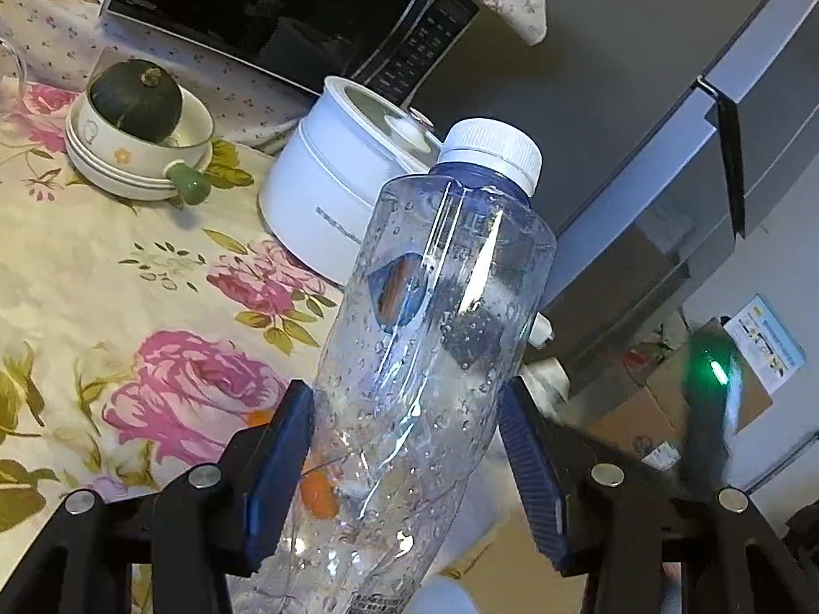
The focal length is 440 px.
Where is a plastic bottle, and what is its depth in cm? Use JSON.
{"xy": [423, 381], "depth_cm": 11.3}
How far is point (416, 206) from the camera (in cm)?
12.5
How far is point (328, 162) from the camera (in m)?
0.439
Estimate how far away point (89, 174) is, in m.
0.335
